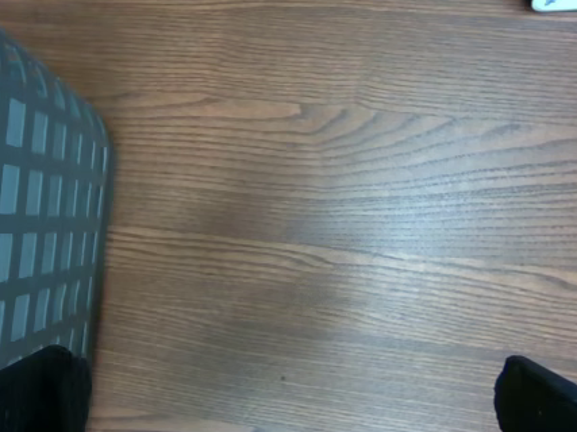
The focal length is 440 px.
Point [173, 389] is how far from the camera?
387 millimetres
How far does point [235, 56] lie from the point of view of this shot?
394 millimetres
Depth to point [256, 400], please.
381 millimetres
